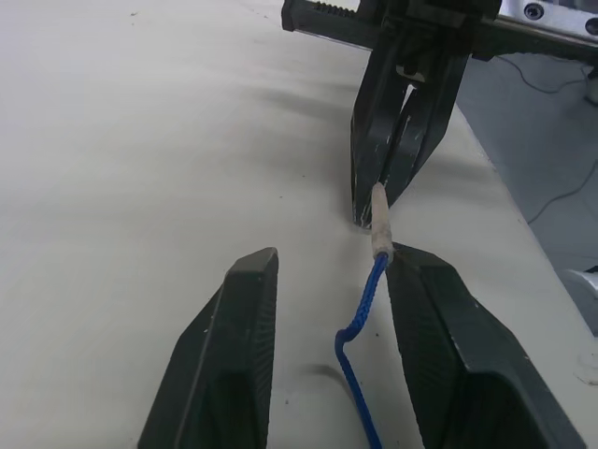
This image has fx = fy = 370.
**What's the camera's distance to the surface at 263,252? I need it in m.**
0.09 m.

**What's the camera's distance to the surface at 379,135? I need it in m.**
0.13 m.

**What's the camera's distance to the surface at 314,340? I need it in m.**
0.11 m.

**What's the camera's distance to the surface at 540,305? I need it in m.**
0.13 m.

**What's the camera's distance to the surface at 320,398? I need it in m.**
0.10 m.

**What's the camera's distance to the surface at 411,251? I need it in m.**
0.09 m.

